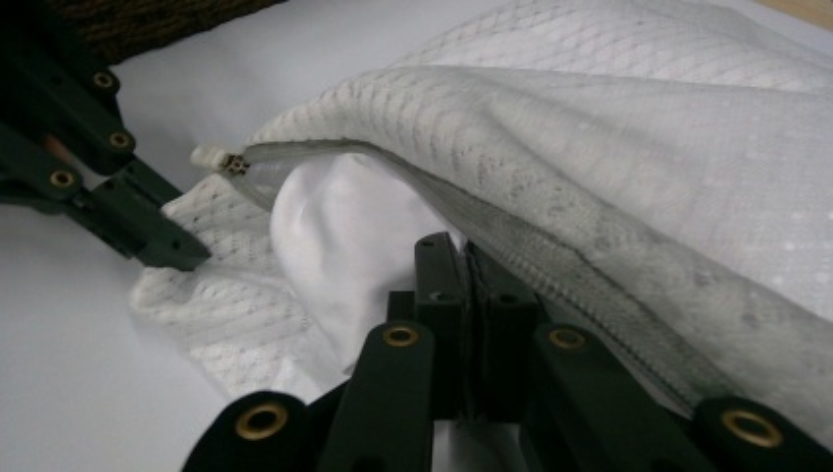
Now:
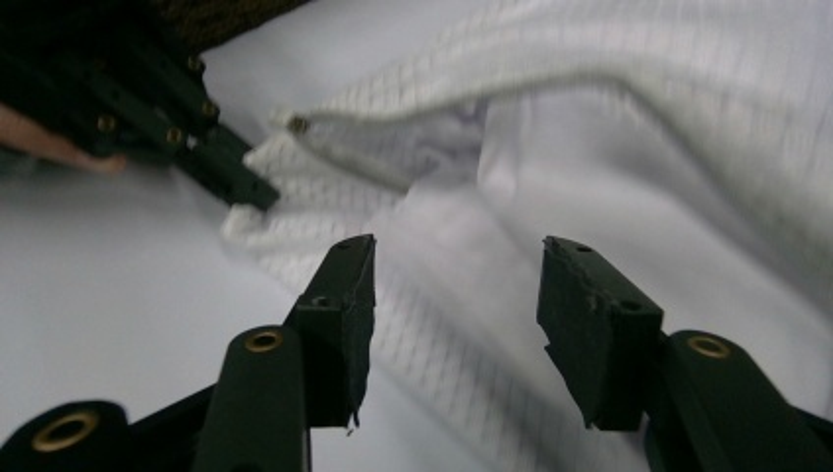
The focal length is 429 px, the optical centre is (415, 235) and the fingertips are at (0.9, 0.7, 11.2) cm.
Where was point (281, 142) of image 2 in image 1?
[215, 187]
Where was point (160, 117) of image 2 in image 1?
[53, 148]
